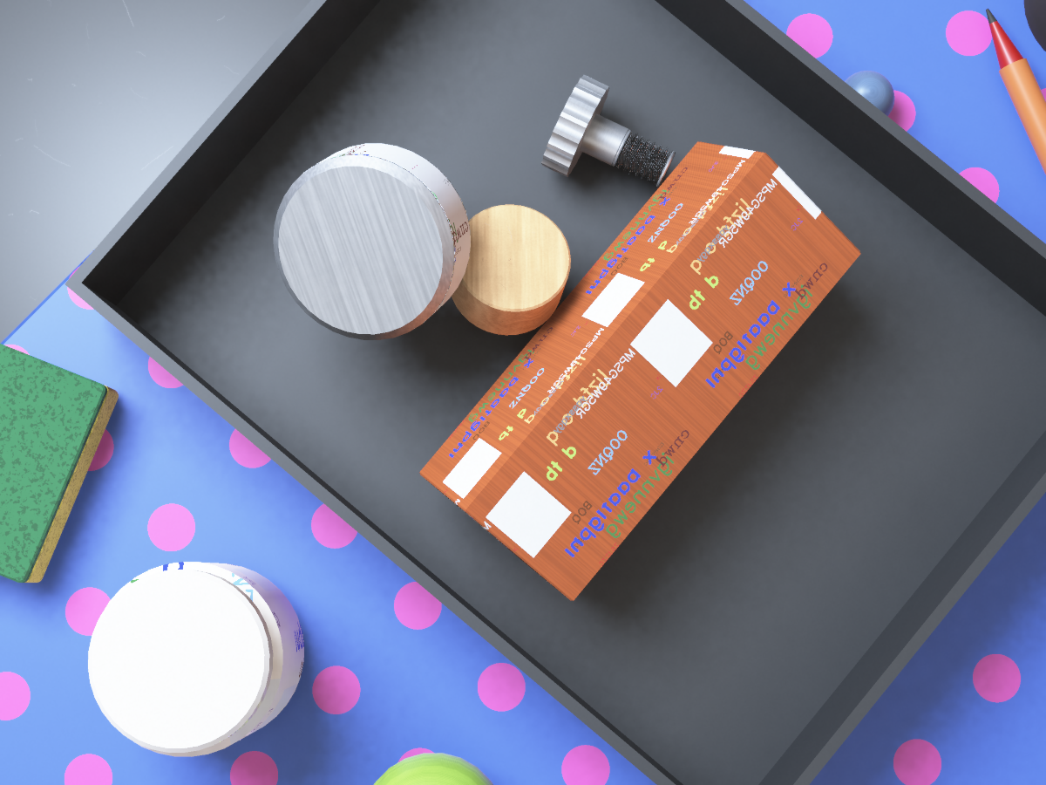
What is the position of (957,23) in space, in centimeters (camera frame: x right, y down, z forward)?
(21.8, -18.5, 93.1)

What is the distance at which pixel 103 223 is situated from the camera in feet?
5.390

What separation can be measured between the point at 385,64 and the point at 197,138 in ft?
0.397

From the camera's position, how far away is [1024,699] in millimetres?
898

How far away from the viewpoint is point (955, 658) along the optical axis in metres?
0.900

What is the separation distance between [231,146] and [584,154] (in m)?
0.173

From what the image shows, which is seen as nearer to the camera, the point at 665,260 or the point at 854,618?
the point at 665,260

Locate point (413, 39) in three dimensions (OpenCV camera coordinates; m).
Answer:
(-0.055, -0.176, 0.928)

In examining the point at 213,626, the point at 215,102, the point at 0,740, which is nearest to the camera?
the point at 213,626

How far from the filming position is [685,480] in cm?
90.6

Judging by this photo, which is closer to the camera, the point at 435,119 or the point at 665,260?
the point at 665,260

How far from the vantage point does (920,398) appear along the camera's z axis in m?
0.910

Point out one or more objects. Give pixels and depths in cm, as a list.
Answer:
- can (371,241): 82.1 cm
- jar (195,657): 79.7 cm

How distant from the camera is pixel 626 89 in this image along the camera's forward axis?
925mm

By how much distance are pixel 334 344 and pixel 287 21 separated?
0.817m

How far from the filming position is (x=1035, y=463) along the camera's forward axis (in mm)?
870

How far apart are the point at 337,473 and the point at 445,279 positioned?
0.136 m

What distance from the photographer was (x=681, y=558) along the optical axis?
35.51 inches
